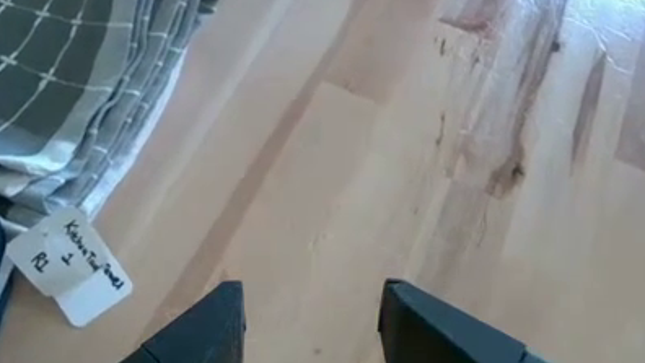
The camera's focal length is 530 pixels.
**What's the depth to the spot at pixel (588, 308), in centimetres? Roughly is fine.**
28 centimetres

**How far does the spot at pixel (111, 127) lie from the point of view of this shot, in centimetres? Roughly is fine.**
27 centimetres

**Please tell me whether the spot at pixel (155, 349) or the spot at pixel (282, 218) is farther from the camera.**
The spot at pixel (282, 218)

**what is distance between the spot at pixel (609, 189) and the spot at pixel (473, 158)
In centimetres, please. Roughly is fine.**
8 centimetres

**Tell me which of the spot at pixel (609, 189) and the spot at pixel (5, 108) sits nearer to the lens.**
The spot at pixel (5, 108)

